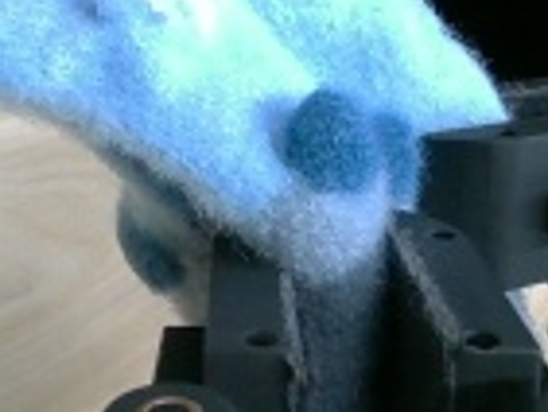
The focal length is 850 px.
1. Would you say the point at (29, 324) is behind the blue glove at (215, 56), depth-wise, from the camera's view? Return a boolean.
true
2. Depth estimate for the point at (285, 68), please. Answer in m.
0.098 m from the camera.
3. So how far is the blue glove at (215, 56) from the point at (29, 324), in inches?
Straight line: 6.2 in.
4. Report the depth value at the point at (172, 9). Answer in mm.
Looks like 90 mm.
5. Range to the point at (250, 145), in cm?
I'd estimate 9.3 cm.
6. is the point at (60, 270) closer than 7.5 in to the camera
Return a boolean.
false
